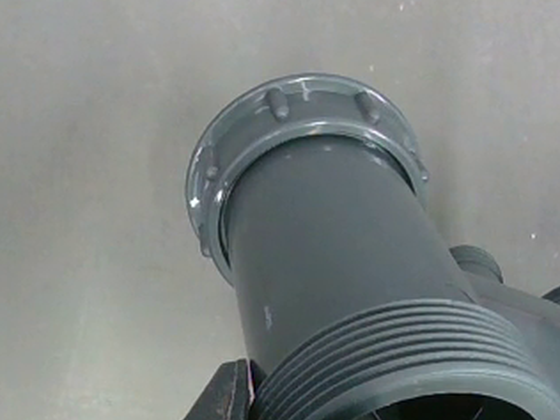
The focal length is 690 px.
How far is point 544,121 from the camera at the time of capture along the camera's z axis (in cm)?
31.8

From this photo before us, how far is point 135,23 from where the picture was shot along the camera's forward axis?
0.254 m

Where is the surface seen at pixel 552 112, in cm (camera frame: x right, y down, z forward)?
(12.3, -4.4, 31.9)

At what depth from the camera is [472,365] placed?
0.345 ft

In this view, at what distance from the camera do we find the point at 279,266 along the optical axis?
139mm

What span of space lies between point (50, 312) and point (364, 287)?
0.157 metres

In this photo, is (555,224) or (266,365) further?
(555,224)

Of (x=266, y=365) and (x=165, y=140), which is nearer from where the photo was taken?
(x=266, y=365)

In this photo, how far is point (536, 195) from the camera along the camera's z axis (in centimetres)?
31.7

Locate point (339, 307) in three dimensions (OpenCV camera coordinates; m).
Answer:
(0.010, 0.017, 0.122)

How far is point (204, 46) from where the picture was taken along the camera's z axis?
26.3 centimetres

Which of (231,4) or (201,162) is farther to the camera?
(231,4)

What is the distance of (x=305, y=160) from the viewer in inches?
6.49

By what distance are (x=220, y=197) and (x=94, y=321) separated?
0.345 feet

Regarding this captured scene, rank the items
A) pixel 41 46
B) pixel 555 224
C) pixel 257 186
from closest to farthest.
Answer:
1. pixel 257 186
2. pixel 41 46
3. pixel 555 224

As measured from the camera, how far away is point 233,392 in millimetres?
122

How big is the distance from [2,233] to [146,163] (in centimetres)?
5.6

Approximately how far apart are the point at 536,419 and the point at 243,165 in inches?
3.56

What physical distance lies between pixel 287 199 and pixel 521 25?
204mm

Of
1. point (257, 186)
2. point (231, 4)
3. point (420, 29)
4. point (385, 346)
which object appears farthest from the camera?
point (420, 29)

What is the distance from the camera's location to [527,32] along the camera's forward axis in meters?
0.312

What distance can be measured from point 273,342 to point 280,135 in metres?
0.062

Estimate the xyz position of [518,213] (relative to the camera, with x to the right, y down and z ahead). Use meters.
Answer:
(0.108, 0.002, 0.314)
